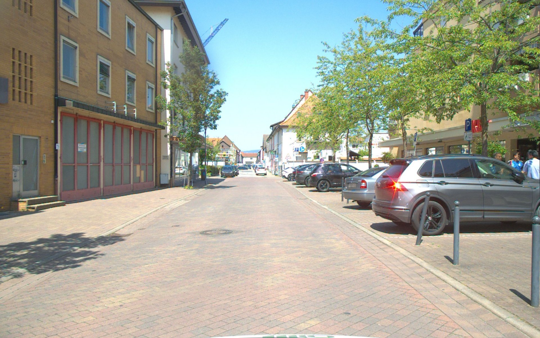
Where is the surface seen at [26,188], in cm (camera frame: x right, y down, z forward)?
(-863, 72, 1580)

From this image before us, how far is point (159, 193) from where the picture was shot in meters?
25.4

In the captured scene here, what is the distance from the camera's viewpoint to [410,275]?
6446mm

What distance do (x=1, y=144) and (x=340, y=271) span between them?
40.9ft

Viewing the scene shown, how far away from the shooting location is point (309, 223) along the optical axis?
12316 mm

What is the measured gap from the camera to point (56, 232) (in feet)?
36.0

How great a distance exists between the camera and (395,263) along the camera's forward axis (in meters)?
7.11

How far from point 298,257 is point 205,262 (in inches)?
60.1

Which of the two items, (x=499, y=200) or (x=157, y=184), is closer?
(x=499, y=200)

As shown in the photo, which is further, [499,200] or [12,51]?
[12,51]

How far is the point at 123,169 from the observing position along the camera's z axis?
24.0 m

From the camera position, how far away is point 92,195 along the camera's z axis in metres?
20.4

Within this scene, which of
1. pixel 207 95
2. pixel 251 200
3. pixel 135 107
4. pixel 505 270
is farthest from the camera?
pixel 207 95

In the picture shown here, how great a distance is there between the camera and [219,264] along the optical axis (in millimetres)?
7301

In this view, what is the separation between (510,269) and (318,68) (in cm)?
2442

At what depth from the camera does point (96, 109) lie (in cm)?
2092

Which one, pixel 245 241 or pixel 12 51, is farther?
pixel 12 51

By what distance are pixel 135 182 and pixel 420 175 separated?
19.6 metres

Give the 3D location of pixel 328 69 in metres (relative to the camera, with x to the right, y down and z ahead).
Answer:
(3.40, -5.85, 28.75)

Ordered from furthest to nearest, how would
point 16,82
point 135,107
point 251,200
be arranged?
point 135,107, point 251,200, point 16,82

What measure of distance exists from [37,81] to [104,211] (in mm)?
5299

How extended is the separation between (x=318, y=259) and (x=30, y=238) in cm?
651

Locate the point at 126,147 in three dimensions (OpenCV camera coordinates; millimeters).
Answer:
(-7966, -978, 24480)
